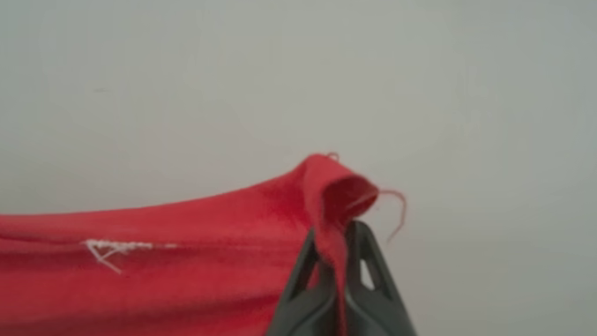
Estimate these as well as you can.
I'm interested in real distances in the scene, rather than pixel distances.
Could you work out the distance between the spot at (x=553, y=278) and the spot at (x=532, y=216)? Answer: 0.055 metres
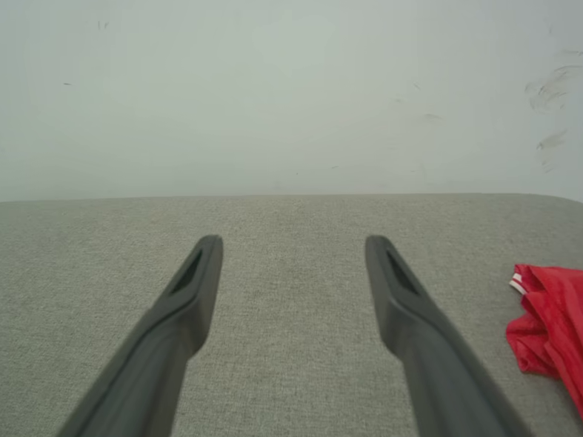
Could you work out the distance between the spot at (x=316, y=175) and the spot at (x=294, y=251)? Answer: 0.325 metres
